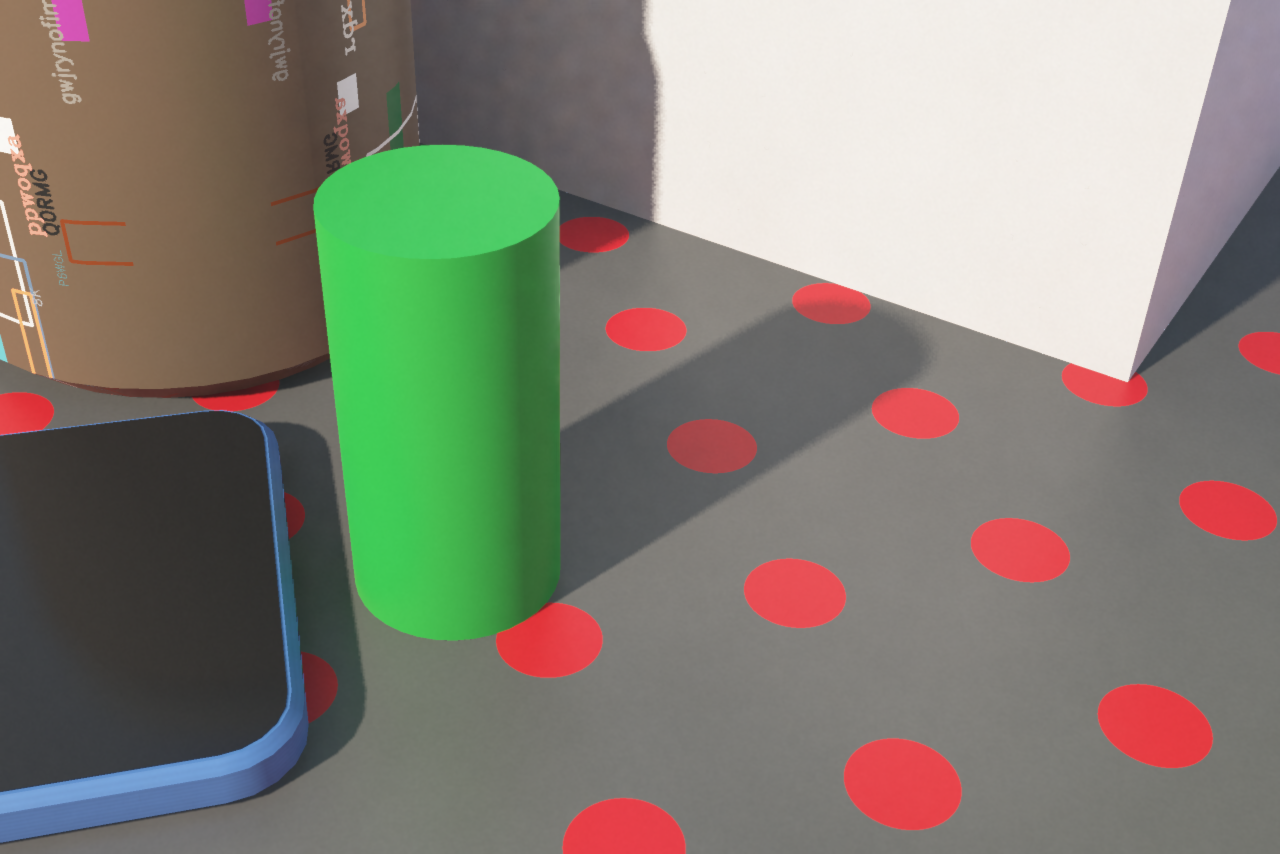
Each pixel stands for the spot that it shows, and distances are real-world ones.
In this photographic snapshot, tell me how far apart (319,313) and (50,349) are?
44mm

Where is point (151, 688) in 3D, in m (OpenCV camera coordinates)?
(-0.063, 0.033, 0.191)

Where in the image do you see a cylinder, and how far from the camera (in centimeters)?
[446, 383], 18.6 centimeters

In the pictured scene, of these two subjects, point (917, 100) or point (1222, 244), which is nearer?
point (917, 100)

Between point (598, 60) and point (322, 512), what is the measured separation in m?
0.117

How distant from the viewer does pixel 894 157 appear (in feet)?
0.898

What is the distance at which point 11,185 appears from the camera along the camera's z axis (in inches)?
9.00

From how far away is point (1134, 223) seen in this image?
25.4 centimetres

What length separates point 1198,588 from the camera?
0.738 ft

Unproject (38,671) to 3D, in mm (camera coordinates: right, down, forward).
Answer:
(-78, 32, 193)

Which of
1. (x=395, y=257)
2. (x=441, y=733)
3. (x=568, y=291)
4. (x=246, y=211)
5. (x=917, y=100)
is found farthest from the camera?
(x=568, y=291)

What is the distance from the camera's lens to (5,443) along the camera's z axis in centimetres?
23.2

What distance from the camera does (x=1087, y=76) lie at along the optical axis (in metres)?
0.246

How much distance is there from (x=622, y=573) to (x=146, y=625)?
6.8cm

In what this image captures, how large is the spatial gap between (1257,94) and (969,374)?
7.8 cm

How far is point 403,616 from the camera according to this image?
0.691 ft

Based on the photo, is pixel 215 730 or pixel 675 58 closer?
pixel 215 730

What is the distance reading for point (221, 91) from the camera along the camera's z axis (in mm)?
223
